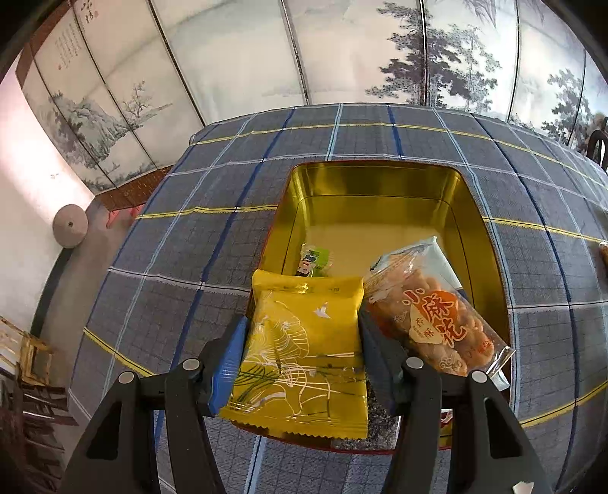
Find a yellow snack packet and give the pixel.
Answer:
(304,353)

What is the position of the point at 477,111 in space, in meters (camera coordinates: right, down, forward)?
(0.757, -0.637, 0.652)

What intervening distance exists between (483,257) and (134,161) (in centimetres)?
166.1

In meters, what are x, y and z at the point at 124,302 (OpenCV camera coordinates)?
(-0.234, 0.058, 0.236)

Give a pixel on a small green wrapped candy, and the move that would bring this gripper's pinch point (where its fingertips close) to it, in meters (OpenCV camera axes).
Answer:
(313,259), offset (0.009, -0.034, 0.061)

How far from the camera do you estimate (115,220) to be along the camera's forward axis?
161.1 cm

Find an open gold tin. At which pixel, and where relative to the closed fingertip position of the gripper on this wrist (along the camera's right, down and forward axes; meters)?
[379,186], offset (0.081, -0.111, 0.101)

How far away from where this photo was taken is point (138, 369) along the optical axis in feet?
0.599

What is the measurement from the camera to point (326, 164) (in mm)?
221

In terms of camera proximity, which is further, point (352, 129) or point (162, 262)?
point (352, 129)

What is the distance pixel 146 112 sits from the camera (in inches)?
32.35

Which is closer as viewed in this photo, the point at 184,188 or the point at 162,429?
the point at 162,429

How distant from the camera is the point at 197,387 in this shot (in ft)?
0.208

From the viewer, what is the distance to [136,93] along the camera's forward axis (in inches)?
28.02

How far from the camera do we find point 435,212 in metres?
0.221

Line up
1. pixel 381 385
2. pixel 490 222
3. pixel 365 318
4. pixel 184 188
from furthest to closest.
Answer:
pixel 184 188 > pixel 490 222 > pixel 365 318 > pixel 381 385

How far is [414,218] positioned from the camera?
222 mm

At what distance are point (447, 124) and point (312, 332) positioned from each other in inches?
17.77

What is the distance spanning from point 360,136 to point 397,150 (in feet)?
0.228

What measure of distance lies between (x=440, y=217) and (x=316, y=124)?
0.936ft
